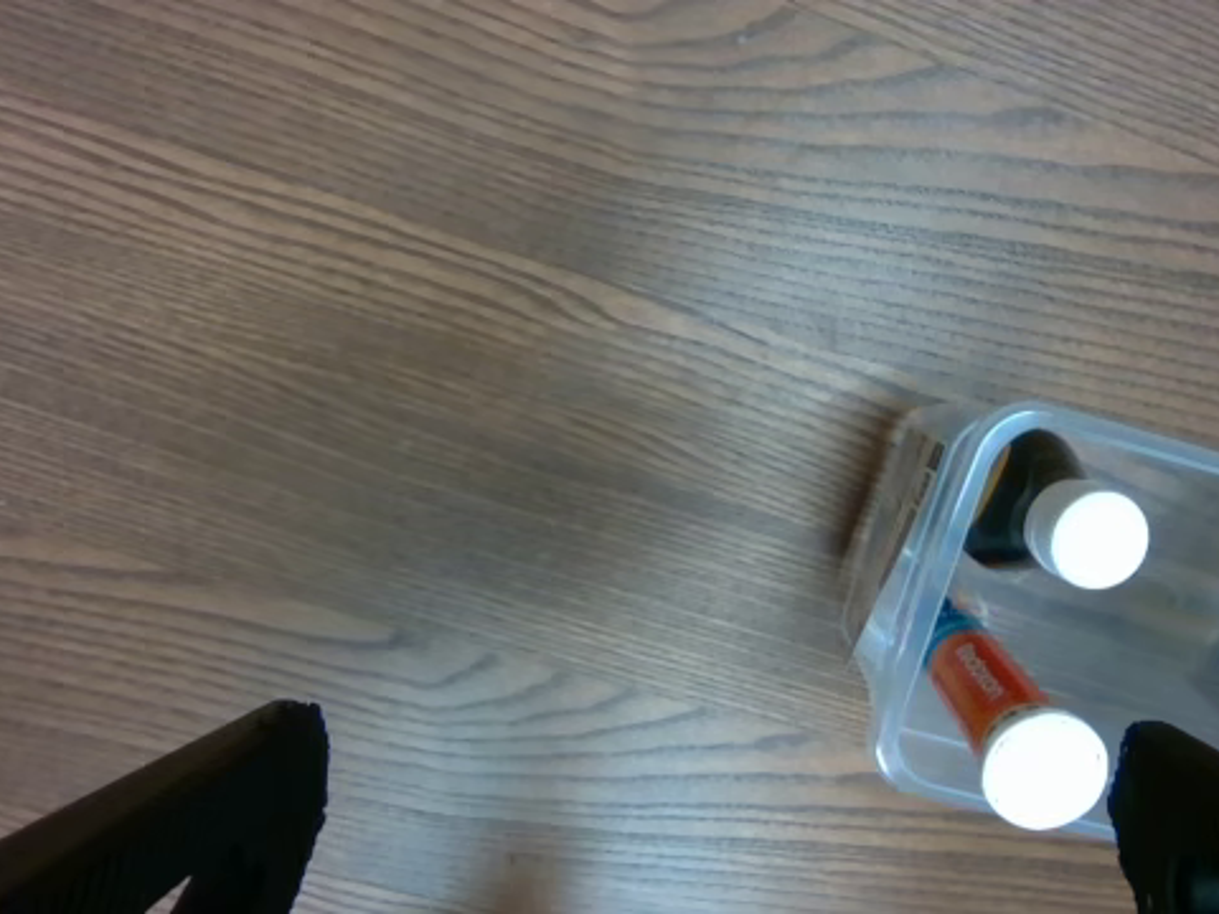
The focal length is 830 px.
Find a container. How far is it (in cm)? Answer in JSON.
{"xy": [1151, 648], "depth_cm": 37.6}
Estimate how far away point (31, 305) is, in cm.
30.7
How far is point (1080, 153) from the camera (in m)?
0.333
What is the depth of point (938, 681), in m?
0.282
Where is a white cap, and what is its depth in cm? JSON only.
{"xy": [1083, 524], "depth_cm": 23.7}
